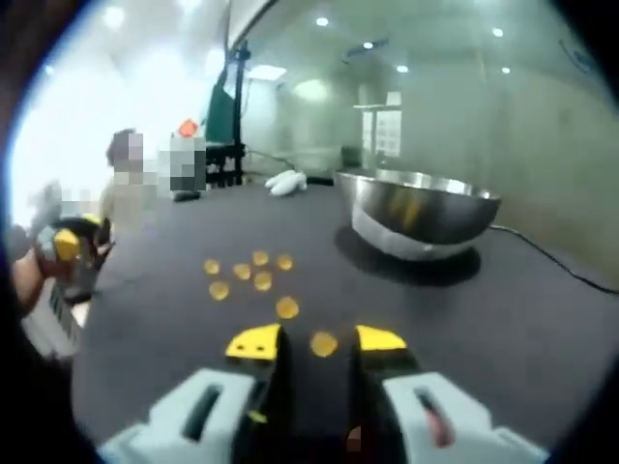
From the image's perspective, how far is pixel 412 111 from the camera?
18.30 inches

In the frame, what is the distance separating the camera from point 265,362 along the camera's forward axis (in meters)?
0.067

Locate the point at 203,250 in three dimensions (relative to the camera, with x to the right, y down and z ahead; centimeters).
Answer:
(-14.7, 2.1, 22.9)

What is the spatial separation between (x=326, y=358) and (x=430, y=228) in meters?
0.120

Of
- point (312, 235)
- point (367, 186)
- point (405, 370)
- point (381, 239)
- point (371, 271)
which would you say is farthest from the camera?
point (312, 235)

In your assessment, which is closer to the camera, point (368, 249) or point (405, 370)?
point (405, 370)

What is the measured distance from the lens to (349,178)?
17.0 cm

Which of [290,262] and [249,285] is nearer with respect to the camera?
[249,285]

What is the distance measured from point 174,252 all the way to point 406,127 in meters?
0.631

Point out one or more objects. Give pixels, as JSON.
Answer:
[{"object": "tabletop", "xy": [543, 319]}]

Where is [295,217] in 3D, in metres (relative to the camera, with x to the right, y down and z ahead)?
(-0.041, -0.032, 0.362)

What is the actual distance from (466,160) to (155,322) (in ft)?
2.070

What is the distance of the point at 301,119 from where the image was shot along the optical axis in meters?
0.884

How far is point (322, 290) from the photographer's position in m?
0.171

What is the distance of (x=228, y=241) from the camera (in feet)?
0.848

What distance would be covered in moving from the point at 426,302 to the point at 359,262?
8.7cm

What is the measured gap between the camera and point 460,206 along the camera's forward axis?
0.406 feet

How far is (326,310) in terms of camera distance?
0.148 m
